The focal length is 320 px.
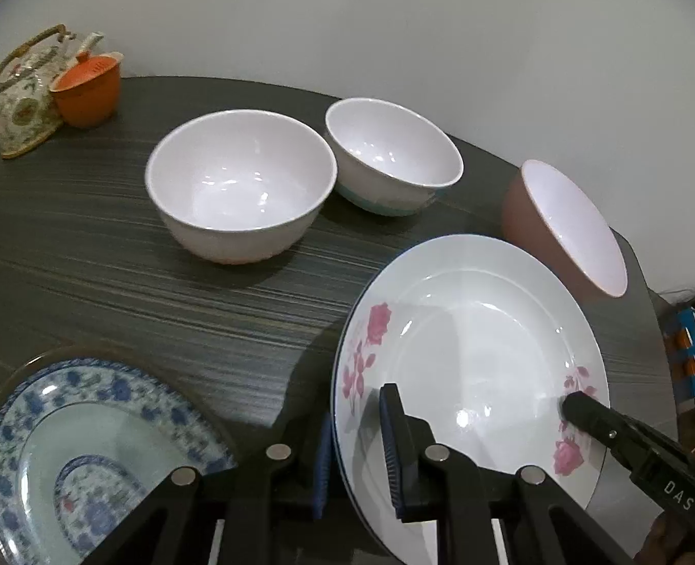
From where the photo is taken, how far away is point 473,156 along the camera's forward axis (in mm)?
356

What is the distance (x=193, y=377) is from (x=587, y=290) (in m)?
0.27

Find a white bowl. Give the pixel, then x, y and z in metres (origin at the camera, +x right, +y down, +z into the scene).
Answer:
(242,185), at (-0.074, -0.070, 0.208)

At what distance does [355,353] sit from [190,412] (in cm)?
9.0

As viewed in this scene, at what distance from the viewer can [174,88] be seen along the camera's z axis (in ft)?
0.92

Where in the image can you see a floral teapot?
(22, 92)

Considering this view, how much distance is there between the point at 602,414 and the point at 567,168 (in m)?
0.40

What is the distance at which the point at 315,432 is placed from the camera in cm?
8.6

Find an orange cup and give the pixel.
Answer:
(87, 90)

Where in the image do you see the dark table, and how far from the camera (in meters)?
(107,272), 0.166 meters

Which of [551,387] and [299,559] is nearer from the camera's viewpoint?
[299,559]

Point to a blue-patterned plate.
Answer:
(91,461)

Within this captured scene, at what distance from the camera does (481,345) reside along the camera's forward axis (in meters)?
0.15

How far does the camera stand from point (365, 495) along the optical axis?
9.0 cm

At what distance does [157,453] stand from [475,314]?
18.3cm

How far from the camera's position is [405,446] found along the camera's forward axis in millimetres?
78

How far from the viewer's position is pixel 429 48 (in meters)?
0.27

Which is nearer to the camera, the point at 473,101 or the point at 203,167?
the point at 203,167

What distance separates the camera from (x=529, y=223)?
8.07 inches

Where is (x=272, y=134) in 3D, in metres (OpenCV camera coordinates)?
(-0.051, -0.101, 0.193)

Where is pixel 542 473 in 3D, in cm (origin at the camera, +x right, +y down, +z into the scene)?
(5.1, 4.8, 5.8)

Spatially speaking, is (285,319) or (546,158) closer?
(285,319)
